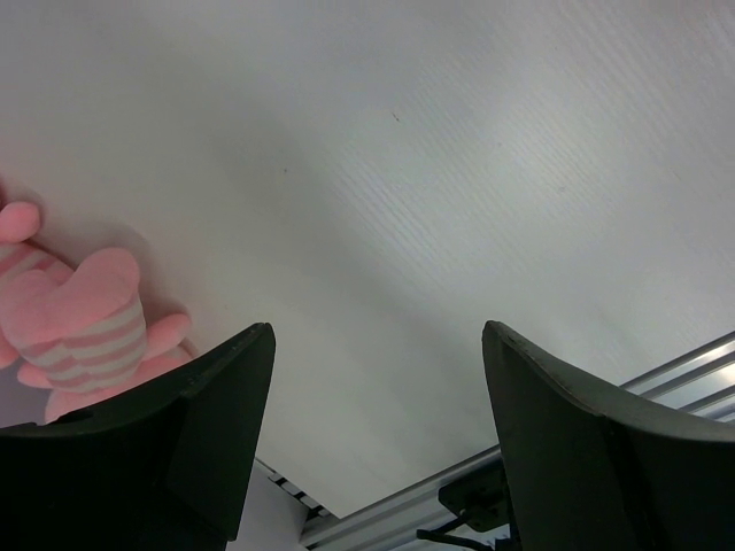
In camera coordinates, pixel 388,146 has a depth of 29.3 cm.
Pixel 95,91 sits 30.7 cm from the camera.
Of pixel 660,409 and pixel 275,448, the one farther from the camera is pixel 275,448.
